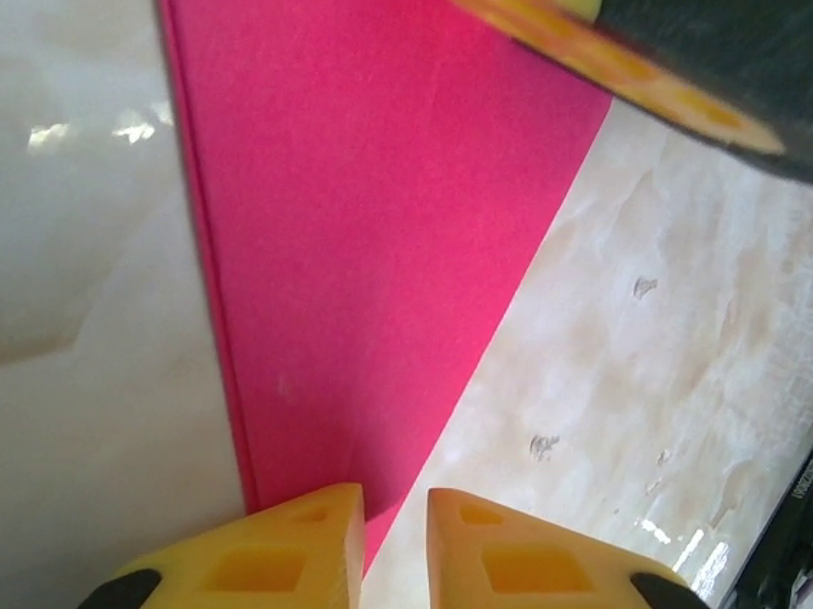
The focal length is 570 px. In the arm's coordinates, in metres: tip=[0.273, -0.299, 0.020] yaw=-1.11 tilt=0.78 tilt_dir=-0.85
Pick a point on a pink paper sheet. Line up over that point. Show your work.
Pink paper sheet: pixel (386, 154)
Where the gripper would land: (369, 497)
Gap right in the image ≈ 0.003 m
Gap up in the image ≈ 0.058 m
Image right, in the arm's axes = (cos(yaw), sin(yaw)) = (cos(-1.11), sin(-1.11)) = (0.445, -0.896)
Image up, in the arm's axes = (-sin(yaw), cos(yaw)) = (0.896, 0.445)
Move = gap right * image right + gap up * image up = 0.003 * (0.445, -0.896) + 0.058 * (0.896, 0.445) = (0.053, 0.023) m
Target = tip + move = (0.273, -0.299) + (0.053, 0.023) = (0.326, -0.276) m
Length of the move = sqrt(0.053^2 + 0.023^2) = 0.058 m
Lined up already (within 0.02 m)? 0.058 >= 0.02, so no
